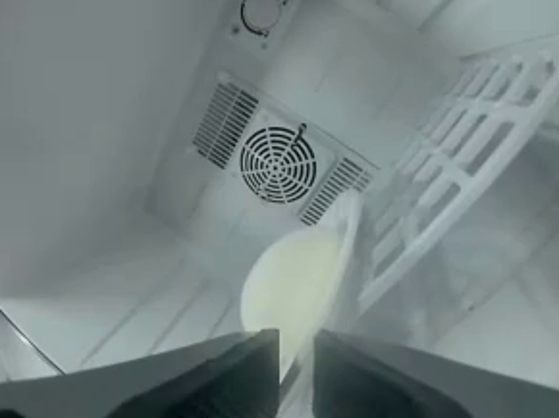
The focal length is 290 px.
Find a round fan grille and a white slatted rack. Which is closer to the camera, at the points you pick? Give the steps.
Round fan grille: pixel (278, 162), depth ≈ 28.4 cm
White slatted rack: pixel (484, 122), depth ≈ 12.5 cm
Depths: 12.5 < 28.4
Closer to the camera: white slatted rack
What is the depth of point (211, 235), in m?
0.344
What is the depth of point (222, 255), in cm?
34.9
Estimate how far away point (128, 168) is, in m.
0.283
